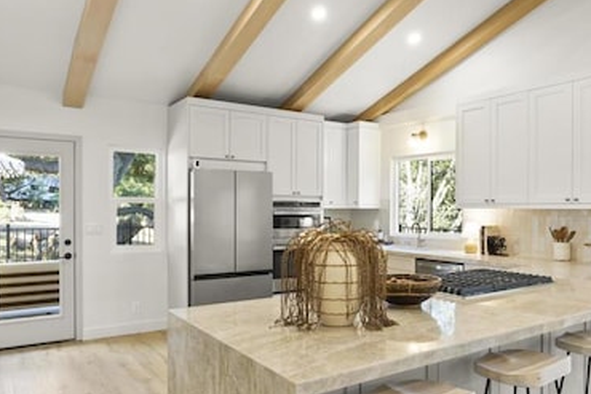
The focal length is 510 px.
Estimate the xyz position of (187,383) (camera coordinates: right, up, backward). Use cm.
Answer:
(-44, -77, -206)

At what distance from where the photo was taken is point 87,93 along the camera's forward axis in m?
5.14

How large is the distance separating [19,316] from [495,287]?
14.7 feet

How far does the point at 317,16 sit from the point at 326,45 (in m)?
0.48

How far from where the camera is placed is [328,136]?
6.24 meters

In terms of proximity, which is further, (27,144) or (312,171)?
(312,171)

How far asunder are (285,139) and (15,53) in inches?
107

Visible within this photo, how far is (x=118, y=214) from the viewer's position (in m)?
5.44

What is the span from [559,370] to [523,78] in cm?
354

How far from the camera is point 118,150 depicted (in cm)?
545

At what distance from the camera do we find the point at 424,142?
228 inches

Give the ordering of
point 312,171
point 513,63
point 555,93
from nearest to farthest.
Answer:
1. point 555,93
2. point 513,63
3. point 312,171

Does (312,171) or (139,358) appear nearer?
(139,358)

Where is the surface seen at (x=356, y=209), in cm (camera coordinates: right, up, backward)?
(81, -17, -660)

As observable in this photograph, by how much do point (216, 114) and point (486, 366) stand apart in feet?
13.0

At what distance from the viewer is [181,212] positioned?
5279 millimetres

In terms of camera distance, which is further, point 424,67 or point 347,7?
point 424,67

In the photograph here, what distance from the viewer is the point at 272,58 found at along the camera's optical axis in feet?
16.7

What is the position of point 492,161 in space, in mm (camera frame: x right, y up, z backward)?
(1832, 323, -4680)

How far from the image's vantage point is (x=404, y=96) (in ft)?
19.7

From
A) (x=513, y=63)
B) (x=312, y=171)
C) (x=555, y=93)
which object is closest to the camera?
(x=555, y=93)

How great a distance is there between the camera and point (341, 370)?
4.62ft

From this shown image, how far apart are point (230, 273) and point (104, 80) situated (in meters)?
2.29
